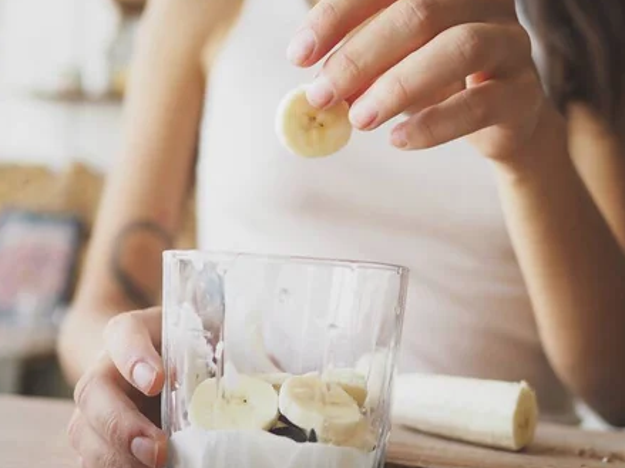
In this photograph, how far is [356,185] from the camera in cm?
94

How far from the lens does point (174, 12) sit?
104 centimetres

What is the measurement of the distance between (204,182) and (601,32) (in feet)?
1.64

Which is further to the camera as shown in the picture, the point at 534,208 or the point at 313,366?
the point at 534,208

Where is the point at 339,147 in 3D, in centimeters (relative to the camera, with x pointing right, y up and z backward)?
(2, 5, -46)

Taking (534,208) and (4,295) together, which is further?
(4,295)

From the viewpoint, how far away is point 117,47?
2524 millimetres

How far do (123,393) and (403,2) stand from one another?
25 centimetres

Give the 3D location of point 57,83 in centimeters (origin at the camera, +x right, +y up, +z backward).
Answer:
(-78, 46, -253)

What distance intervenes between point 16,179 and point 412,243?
72.0 inches

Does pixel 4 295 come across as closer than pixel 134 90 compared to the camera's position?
No

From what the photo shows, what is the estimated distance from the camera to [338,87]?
0.41 meters

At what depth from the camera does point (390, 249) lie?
0.92m

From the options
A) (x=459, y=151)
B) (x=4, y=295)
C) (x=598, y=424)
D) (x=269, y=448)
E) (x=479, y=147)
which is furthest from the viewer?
(x=4, y=295)

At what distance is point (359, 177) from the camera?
0.94 meters

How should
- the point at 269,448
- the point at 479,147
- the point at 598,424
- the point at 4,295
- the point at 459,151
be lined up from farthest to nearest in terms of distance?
the point at 4,295 → the point at 598,424 → the point at 459,151 → the point at 479,147 → the point at 269,448

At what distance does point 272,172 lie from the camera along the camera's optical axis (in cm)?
92

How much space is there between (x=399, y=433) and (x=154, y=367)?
24 centimetres

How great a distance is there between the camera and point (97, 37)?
2532mm

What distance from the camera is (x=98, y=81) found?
252cm

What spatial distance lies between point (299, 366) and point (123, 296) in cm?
58

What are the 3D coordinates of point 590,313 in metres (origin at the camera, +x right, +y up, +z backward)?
(0.25, -0.07, -0.73)

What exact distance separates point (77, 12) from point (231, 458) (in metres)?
2.43
